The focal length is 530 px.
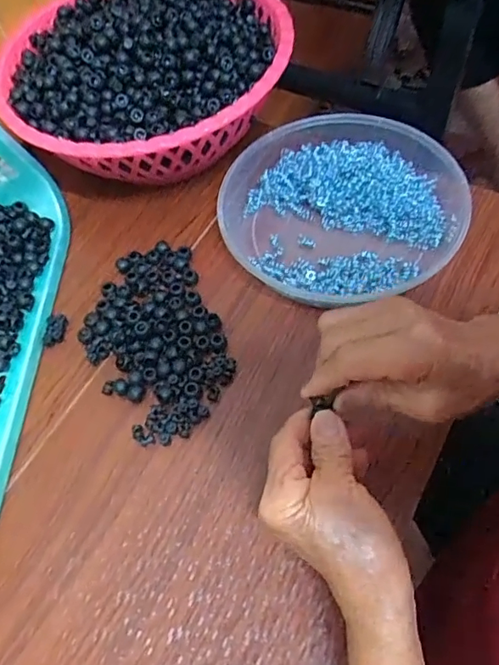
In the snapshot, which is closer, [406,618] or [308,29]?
[406,618]

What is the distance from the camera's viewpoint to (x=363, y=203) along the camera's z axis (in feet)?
1.739

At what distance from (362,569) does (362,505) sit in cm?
3.2

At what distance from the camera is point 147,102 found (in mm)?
504

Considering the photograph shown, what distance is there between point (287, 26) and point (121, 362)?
40.3cm

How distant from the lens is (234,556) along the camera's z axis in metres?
0.388

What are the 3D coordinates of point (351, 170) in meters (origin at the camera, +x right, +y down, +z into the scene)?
(0.104, -0.164, 0.535)

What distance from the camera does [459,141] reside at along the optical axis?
110.1 centimetres

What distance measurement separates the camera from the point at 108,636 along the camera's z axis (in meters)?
0.369

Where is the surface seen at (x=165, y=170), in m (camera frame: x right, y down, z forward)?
(-0.085, -0.164, 0.529)

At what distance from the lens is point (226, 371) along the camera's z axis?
455 millimetres

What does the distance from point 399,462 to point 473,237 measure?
244 millimetres

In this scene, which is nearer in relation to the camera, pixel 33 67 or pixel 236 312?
pixel 236 312

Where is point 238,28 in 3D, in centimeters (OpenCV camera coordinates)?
(-1.2, -33.2, 57.4)

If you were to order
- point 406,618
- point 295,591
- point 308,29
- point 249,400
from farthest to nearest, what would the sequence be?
point 308,29 → point 249,400 → point 295,591 → point 406,618

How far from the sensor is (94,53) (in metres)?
0.526

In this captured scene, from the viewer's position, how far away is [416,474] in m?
0.411

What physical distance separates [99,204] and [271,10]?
0.961 ft

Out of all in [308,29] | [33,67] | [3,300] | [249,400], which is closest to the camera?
[249,400]

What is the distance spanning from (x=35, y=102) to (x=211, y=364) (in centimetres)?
31.6

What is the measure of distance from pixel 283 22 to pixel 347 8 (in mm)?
214

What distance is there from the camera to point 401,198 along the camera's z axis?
20.69 inches

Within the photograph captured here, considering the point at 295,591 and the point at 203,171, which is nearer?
the point at 295,591
